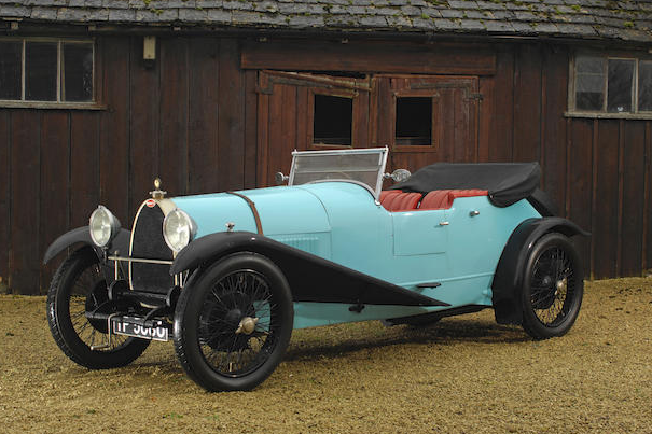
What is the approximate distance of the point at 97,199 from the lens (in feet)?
29.6

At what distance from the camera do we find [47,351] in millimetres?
5977

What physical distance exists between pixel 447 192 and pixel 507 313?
1012 millimetres

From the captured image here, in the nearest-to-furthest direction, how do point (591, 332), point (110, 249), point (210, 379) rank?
point (210, 379)
point (110, 249)
point (591, 332)

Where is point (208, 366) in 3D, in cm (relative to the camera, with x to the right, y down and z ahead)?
(-63, 80, 433)

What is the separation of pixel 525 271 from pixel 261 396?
2434mm

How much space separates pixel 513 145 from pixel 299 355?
5.23 m

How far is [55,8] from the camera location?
8718 mm

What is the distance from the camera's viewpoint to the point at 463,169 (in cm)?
679

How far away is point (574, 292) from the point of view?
6.37 meters

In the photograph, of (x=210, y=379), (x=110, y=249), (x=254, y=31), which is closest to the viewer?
(x=210, y=379)

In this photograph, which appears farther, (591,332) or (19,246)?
(19,246)

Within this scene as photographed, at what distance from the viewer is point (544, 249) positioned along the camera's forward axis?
6063 mm

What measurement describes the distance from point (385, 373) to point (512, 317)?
1387 mm

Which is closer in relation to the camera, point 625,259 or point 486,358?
point 486,358

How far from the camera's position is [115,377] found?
4.99 m

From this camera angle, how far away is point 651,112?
10401 mm

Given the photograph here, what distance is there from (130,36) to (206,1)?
3.07 ft

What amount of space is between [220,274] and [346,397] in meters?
0.96

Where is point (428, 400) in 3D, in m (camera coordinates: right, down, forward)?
(0.55, 0.99, 4.36)

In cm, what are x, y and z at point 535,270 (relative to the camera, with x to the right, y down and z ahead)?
(158, 41, 613)

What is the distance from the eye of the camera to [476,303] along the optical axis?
6056mm

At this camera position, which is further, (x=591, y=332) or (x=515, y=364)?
(x=591, y=332)
